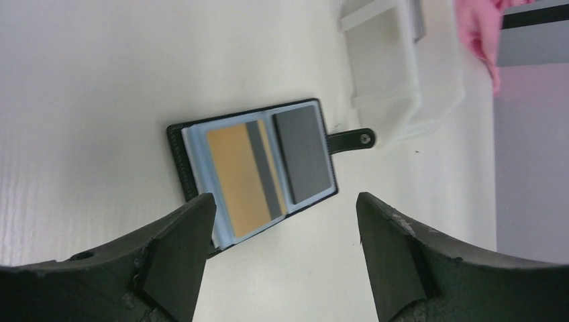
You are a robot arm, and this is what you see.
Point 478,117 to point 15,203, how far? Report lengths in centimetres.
68.6 cm
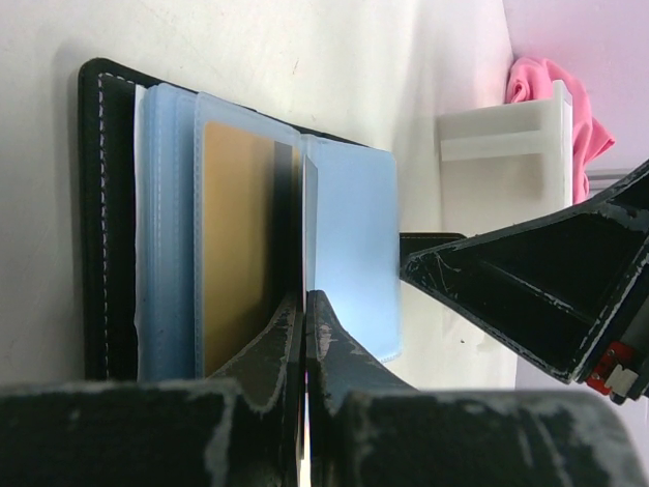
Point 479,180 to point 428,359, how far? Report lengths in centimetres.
12.7 cm
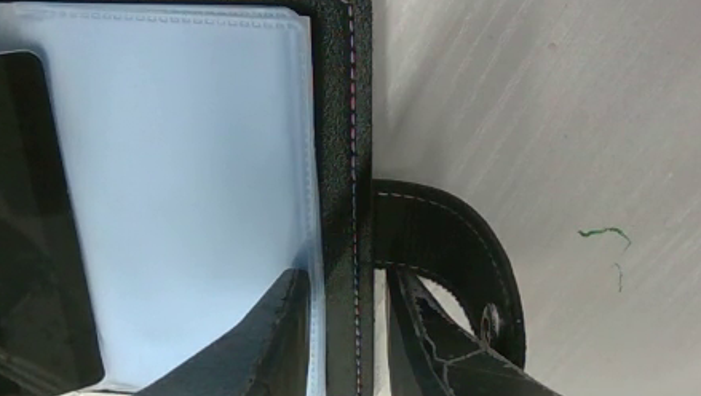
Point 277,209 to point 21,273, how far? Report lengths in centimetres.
5.7 cm
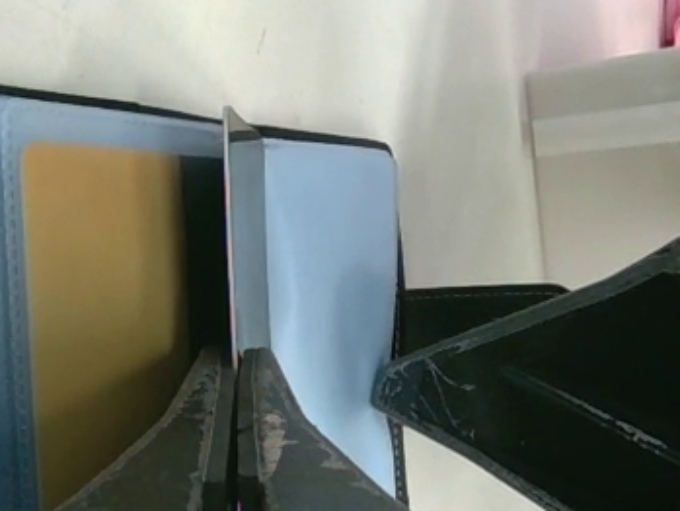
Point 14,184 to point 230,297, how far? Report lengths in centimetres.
5.4 cm
